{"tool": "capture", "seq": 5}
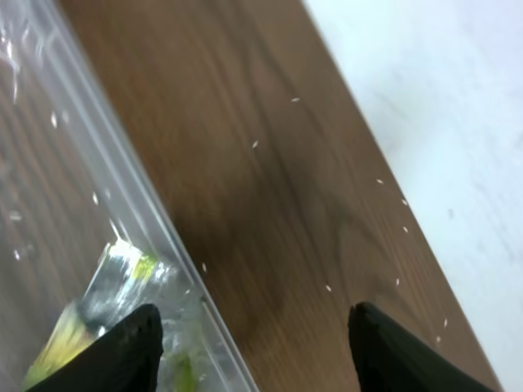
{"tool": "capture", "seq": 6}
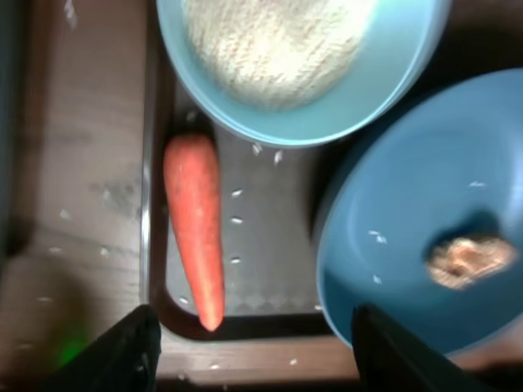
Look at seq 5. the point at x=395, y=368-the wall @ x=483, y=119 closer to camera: point at x=395, y=368
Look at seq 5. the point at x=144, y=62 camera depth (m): 0.296
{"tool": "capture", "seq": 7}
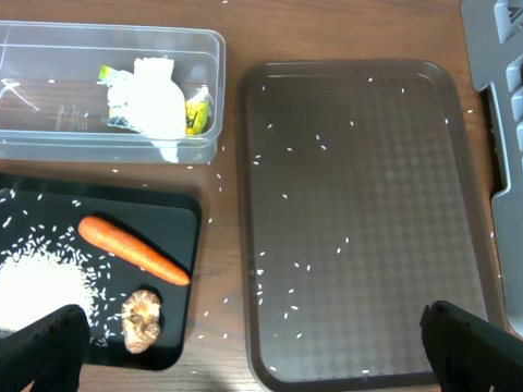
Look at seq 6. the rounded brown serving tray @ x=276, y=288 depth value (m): 0.252
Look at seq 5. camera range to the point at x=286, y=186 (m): 0.338
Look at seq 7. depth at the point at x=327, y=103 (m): 0.478
